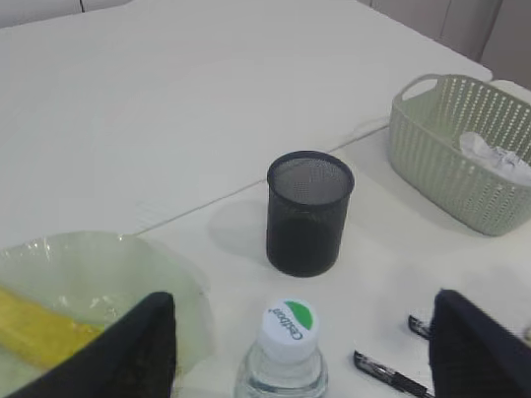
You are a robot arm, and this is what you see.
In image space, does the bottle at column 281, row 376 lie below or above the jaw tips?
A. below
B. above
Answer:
A.
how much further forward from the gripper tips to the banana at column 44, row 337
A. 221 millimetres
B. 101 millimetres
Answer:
A.
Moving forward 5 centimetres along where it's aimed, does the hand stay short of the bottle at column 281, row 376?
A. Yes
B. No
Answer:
A.
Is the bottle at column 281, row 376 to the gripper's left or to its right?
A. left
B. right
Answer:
A.
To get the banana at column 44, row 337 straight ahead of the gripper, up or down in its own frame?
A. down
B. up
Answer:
A.
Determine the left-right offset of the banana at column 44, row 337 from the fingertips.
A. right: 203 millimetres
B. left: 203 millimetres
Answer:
B.
